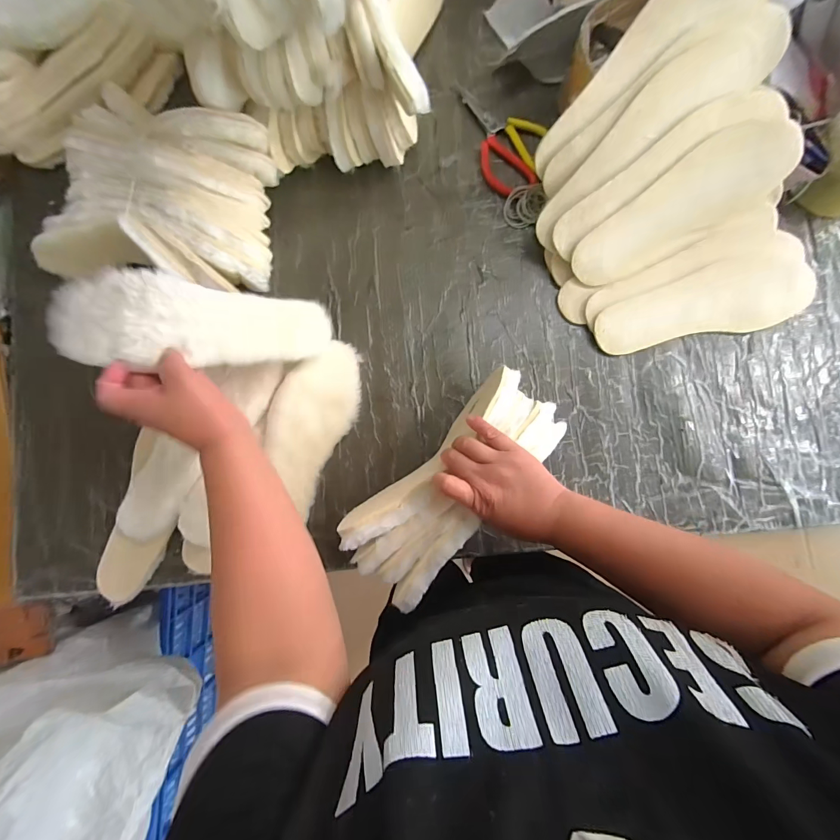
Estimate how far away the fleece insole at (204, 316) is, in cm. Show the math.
Edge pixels: (46, 318), (330, 318)
Actual size ≈ 29.1 cm
Size in pixels = 330 − 46 = 284 px
Focal length ≈ 390 px
Depth = focal length × actual size ÷ size in pixels = 390 × 29.1 ÷ 284 = 40.0 cm
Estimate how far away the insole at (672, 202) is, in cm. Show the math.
Edge pixels: (573, 270), (797, 127)
Actual size ≈ 31.7 cm
Size in pixels = √((797 − 573)² + (270 − 127)²) = 266 px
Depth = focal length × actual size ÷ size in pixels = 390 × 31.7 ÷ 266 = 46.5 cm
